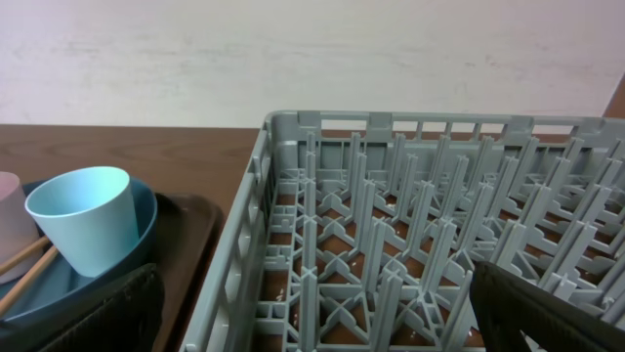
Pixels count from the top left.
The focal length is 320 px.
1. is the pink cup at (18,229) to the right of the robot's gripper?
No.
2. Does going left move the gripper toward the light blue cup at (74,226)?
Yes.
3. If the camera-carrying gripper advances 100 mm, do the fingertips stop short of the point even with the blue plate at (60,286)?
Yes.
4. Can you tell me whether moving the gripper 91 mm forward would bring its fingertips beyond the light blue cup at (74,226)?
No.
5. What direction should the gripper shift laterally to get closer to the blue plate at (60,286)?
Left.
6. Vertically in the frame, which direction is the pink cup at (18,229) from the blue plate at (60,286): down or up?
Up.
